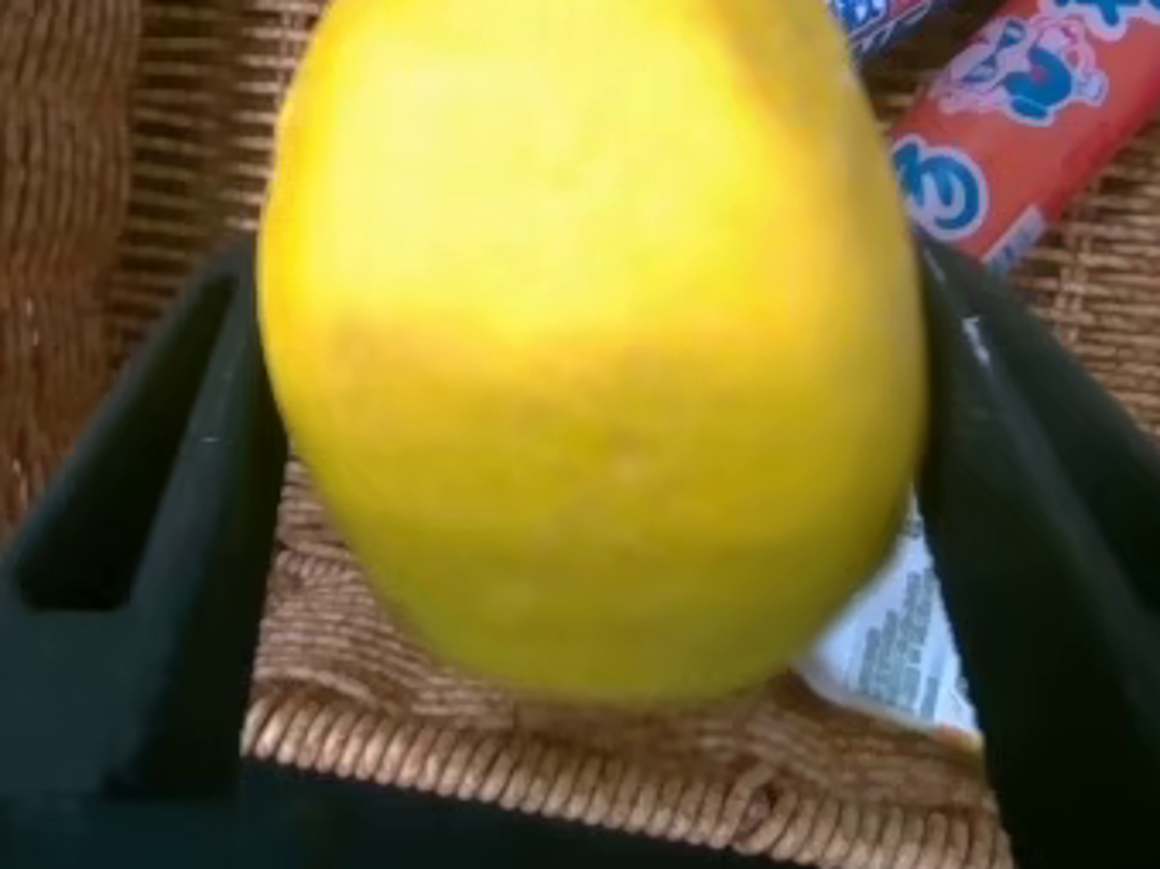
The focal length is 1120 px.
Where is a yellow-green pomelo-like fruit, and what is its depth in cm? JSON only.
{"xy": [586, 275], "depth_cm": 8.8}
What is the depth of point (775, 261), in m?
0.088
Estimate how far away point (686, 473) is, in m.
0.091
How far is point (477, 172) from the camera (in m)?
0.089
